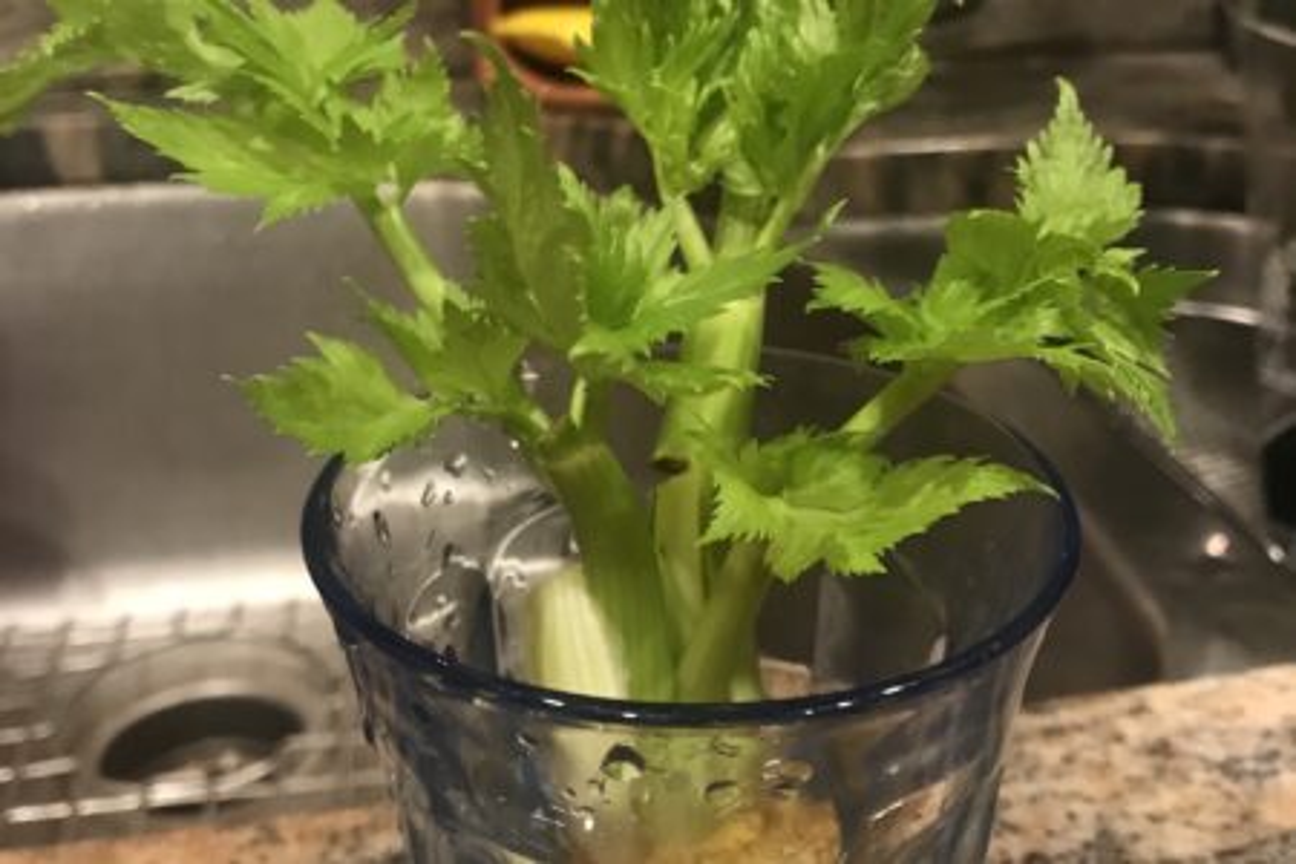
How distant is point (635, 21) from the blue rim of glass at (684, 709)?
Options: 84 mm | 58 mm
84 mm
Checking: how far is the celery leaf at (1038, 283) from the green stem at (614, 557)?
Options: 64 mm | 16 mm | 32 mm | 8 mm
64 mm
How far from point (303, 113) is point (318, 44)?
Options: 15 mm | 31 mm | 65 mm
15 mm
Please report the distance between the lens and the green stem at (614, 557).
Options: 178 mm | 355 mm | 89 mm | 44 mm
355 mm
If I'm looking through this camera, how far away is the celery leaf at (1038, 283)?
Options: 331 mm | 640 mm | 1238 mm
331 mm
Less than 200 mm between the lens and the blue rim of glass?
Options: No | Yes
No
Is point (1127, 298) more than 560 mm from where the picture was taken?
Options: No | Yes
No
